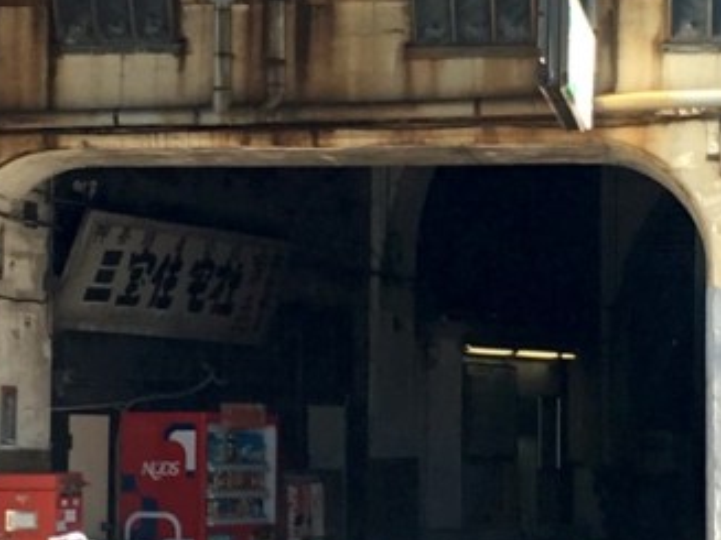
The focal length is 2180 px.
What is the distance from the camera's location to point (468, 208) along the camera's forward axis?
27.0 m

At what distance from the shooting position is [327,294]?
79.8 ft

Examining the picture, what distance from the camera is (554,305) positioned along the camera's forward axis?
94.8 feet

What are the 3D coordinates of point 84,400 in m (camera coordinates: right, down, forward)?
(-2.57, 1.21, 20.25)

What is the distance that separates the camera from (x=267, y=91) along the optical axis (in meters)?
16.8

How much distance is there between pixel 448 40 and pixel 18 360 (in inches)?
188

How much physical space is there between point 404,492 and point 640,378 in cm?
574

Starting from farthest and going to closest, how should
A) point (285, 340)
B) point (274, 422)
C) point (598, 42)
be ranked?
point (285, 340) → point (274, 422) → point (598, 42)

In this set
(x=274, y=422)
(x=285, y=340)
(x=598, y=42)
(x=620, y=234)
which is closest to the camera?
(x=598, y=42)

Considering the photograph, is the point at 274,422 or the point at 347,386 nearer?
the point at 274,422

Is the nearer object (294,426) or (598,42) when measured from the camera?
(598,42)

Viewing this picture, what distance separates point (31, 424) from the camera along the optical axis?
61.6 feet

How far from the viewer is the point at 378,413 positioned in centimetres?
2460

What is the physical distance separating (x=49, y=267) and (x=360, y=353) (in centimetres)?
607

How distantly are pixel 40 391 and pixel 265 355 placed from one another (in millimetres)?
5060

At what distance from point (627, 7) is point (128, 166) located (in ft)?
15.4

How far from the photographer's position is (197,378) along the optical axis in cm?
2237

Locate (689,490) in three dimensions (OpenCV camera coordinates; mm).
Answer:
(4314, 2897, 28737)

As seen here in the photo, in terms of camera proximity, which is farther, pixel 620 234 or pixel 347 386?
pixel 620 234

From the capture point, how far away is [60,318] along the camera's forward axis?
64.7ft

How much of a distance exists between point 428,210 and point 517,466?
383cm

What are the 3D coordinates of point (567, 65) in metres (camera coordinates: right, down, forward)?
(1.36, -1.34, 14.41)

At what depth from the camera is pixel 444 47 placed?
16.7m
